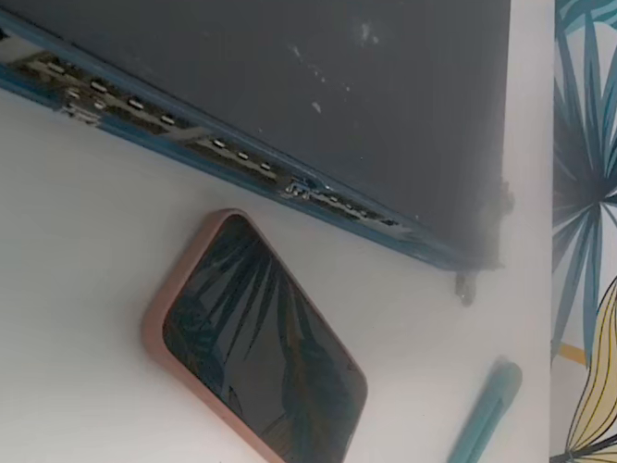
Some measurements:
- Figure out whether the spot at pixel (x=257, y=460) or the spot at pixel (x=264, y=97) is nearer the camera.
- the spot at pixel (x=264, y=97)
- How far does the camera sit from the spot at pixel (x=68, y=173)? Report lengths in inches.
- about 10 in
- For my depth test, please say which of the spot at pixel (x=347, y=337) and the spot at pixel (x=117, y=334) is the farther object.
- the spot at pixel (x=347, y=337)
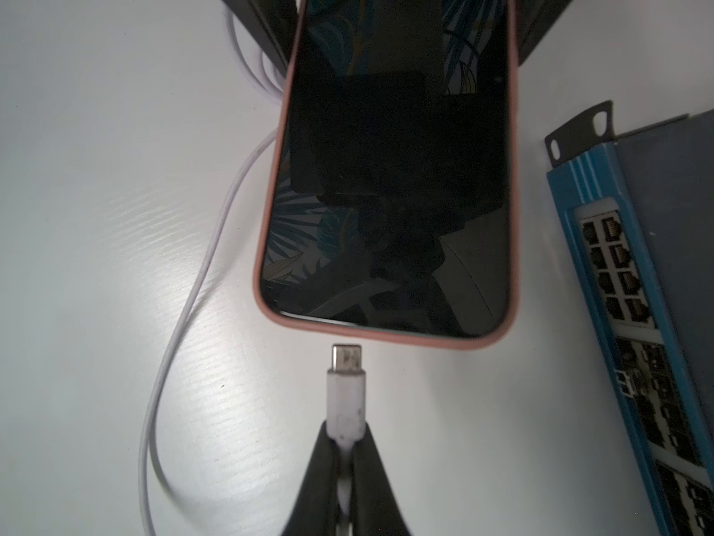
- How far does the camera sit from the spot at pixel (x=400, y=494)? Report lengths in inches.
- about 7 in
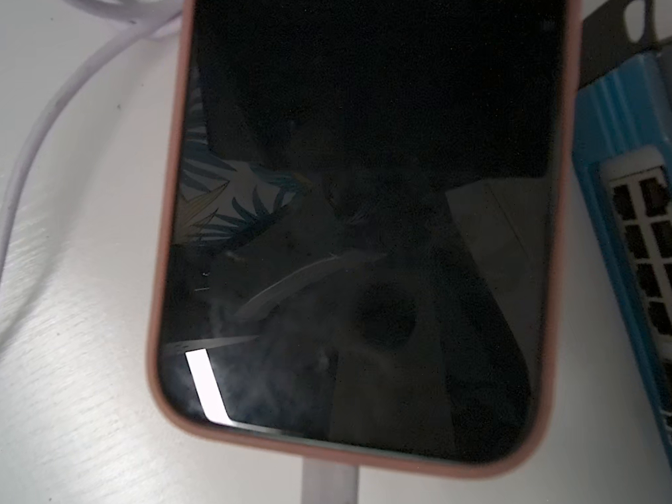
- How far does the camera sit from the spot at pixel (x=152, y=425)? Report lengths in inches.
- about 6 in
